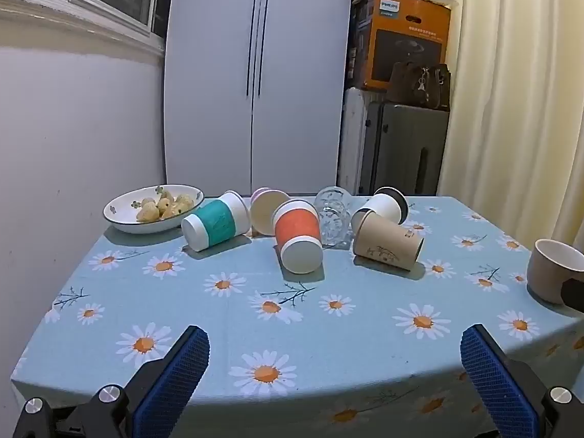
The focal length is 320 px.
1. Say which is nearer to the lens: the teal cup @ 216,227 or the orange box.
The teal cup.
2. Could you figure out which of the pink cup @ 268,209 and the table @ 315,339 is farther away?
The pink cup.
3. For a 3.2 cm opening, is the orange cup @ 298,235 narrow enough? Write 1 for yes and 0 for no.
0
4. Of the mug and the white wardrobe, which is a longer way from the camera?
The white wardrobe.
